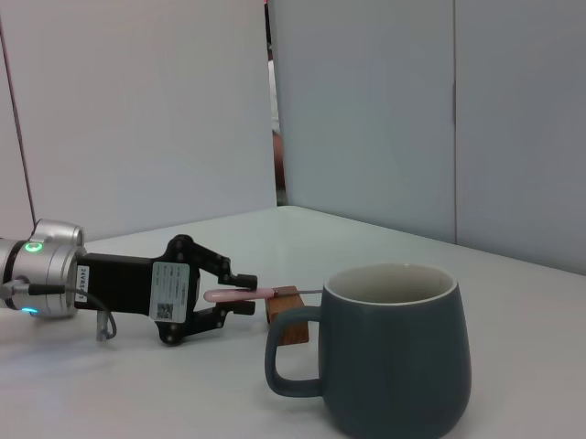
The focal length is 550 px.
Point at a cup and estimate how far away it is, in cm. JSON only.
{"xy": [394, 380], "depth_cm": 30.4}
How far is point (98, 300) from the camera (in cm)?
45.1
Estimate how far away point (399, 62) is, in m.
0.737
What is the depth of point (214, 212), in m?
0.962
